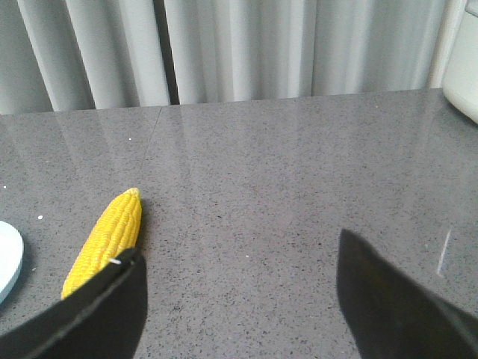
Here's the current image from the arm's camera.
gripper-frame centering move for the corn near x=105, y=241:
134 millimeters left, then 122 millimeters down.
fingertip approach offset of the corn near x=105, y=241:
219 millimeters.
